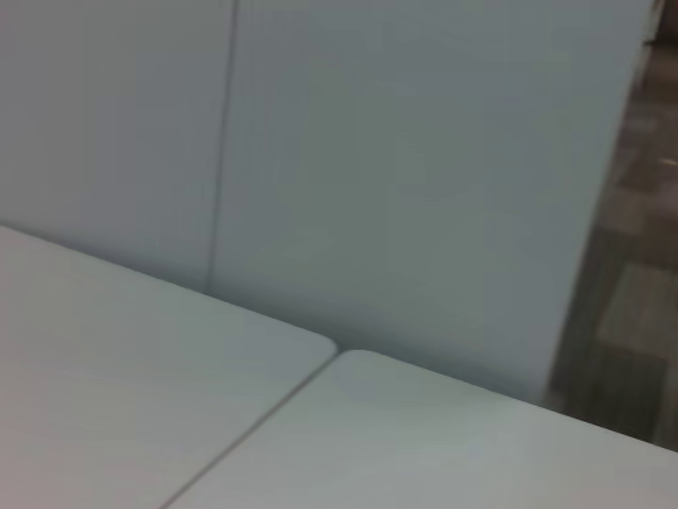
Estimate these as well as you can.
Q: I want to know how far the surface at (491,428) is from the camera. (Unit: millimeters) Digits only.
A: 754
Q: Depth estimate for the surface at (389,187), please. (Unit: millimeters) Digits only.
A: 851
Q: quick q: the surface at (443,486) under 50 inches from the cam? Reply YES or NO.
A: YES.
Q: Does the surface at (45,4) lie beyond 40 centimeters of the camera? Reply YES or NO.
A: YES.
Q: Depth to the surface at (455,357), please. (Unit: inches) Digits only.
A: 34.3
